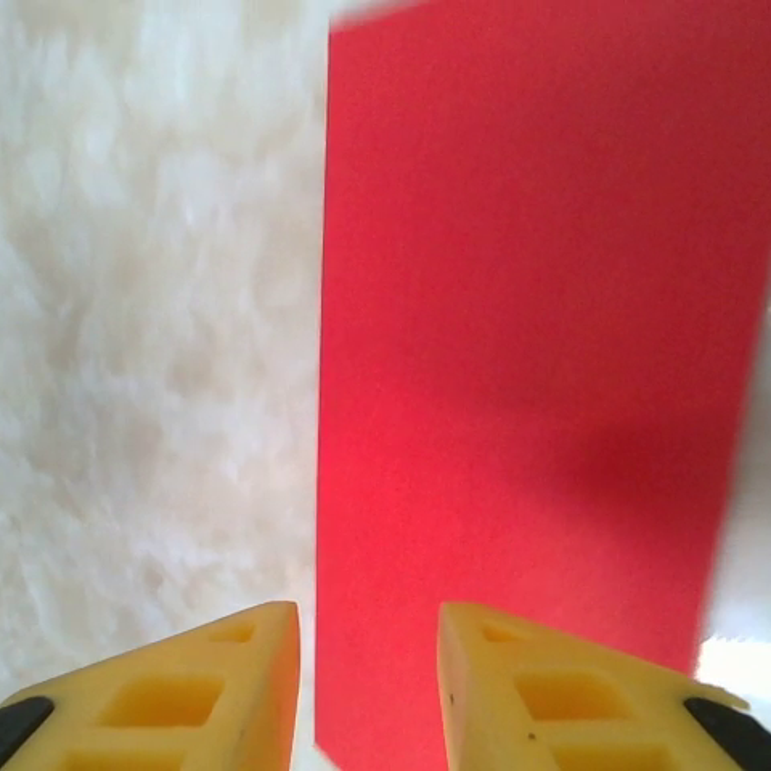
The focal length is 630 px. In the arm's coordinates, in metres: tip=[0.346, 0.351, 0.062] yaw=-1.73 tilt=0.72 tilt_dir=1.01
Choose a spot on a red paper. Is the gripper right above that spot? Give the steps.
Red paper: at (556, 172)
Going straight down, the gripper lands at: (525, 522)
Error right in the picture ~ 0.004 m
Error up in the picture ~ 0.071 m
Picture right, in the arm's axes = (cos(yaw), sin(yaw)) = (cos(-1.73), sin(-1.73)) = (-0.159, -0.987)
Picture up, in the arm's axes = (-sin(yaw), cos(yaw)) = (0.987, -0.159)
Move = error right * picture right + error up * picture up = 0.004 * (-0.159, -0.987) + 0.071 * (0.987, -0.159) = (0.069, -0.015) m
New position = tip + move = (0.346, 0.351) + (0.069, -0.015) = (0.415, 0.336) m
Distance to move = sqrt(0.069**2 + (-0.015)**2) = 0.071 m
Lined up (within 0.02 m)? 0.071 >= 0.02, so no
